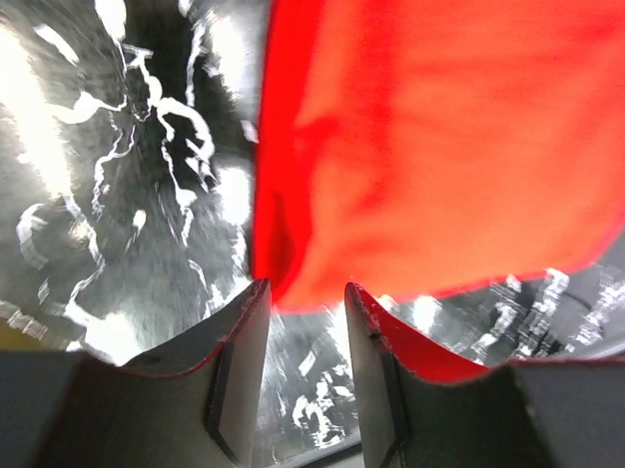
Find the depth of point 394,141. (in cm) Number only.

16.5

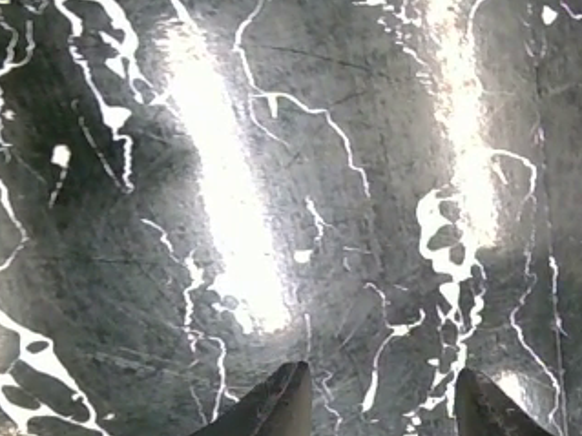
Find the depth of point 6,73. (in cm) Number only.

22.7

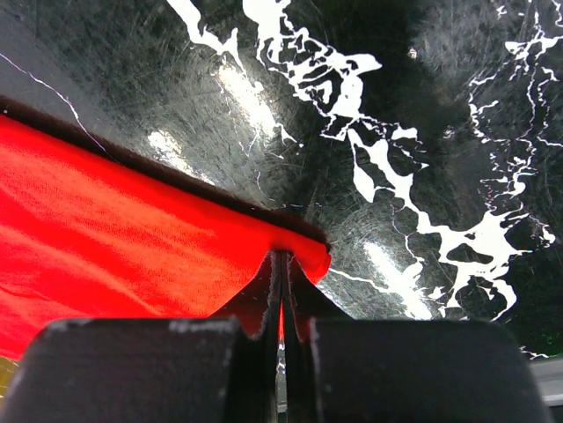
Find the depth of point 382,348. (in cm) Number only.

3.2

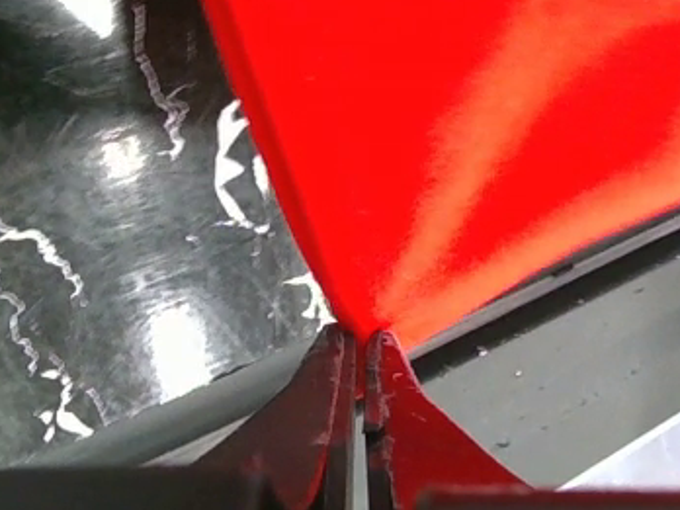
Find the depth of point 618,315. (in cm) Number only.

32.7

